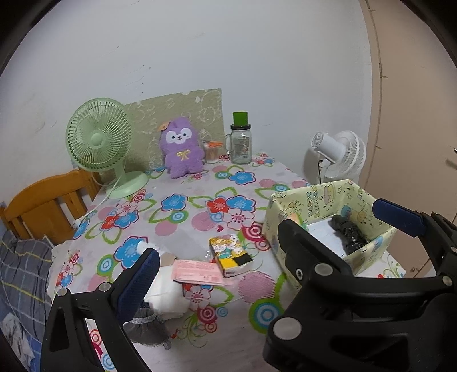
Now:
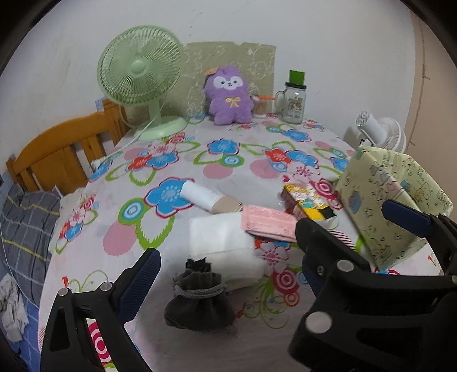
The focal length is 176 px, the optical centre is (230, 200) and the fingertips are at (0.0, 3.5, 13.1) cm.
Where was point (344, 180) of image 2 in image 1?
[265, 225]
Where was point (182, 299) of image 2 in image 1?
[130, 323]
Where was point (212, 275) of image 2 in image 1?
[146, 310]
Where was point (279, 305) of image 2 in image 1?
[201, 331]
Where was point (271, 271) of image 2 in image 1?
[196, 307]
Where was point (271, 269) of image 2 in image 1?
[196, 305]
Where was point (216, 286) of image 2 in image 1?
[149, 316]
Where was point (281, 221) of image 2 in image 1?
[202, 270]
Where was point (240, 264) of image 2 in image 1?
[168, 303]
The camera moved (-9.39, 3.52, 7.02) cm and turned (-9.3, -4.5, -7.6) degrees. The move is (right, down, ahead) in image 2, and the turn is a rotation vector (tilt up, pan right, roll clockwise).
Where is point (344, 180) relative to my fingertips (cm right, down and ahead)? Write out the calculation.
In image 1: (265, 225)
Lens distortion: too large to triangulate
Depth ≈ 23.1 cm
Right of the camera ≈ 17.6 cm
Down from the camera ≈ -3.1 cm
Offset = (right, down, depth) − fingertips = (17.6, -3.1, 23.1) − (0.0, 3.5, 13.1) = (17.6, -6.6, 10.0) cm
Between the fingers? no
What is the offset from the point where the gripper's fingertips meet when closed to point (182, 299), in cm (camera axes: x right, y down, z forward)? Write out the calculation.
In image 1: (130, 323)
Lens distortion: too large to triangulate
Depth ≈ 11.3 cm
Right of the camera ≈ -3.6 cm
Down from the camera ≈ 7.4 cm
Offset = (right, down, depth) − fingertips = (-3.6, 7.4, 11.3) − (0.0, 3.5, 13.1) = (-3.6, 3.9, -1.8) cm
Between the fingers? no
